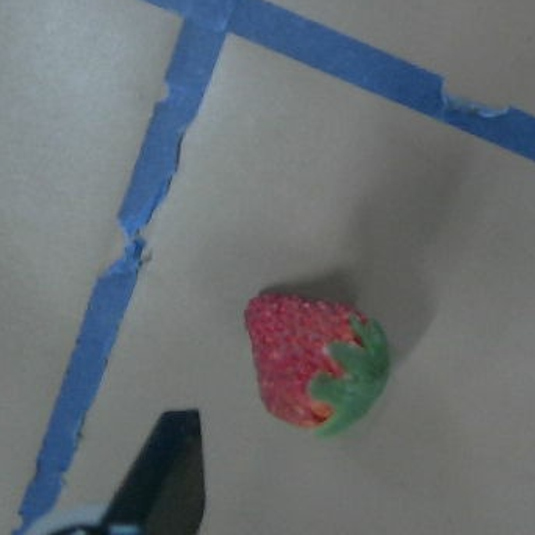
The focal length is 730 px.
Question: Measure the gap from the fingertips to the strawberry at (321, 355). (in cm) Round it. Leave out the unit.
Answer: 3

